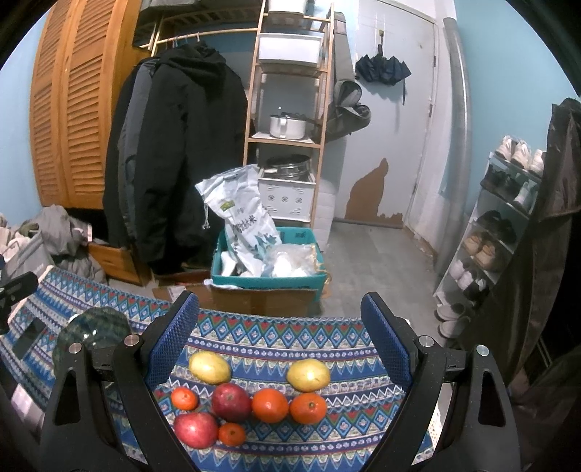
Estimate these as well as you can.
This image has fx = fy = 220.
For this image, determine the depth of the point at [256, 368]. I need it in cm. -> around 39 centimeters
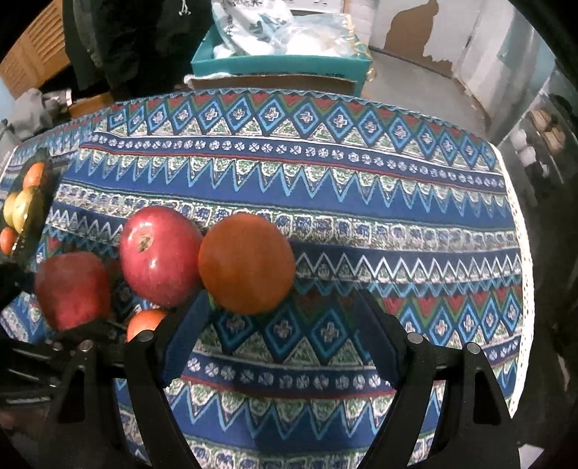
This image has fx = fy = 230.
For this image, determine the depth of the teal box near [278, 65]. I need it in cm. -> around 33 centimeters
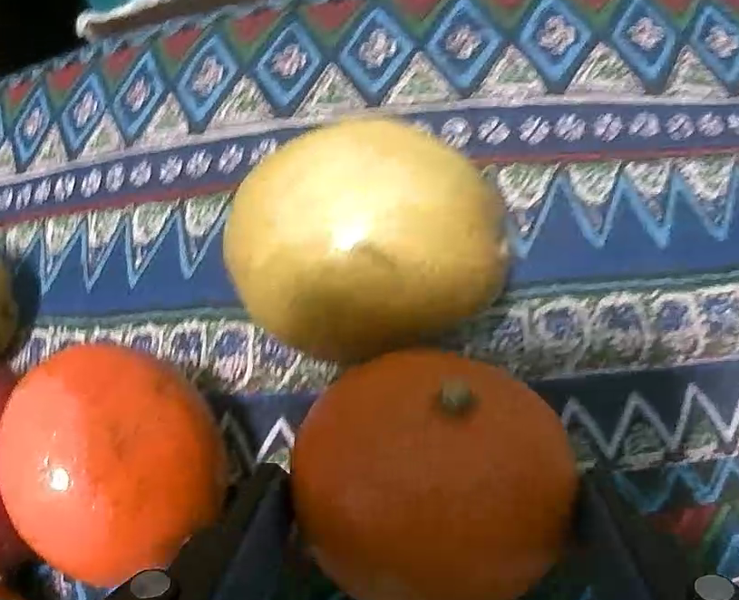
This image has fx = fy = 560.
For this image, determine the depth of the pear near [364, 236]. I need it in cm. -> around 12 centimeters
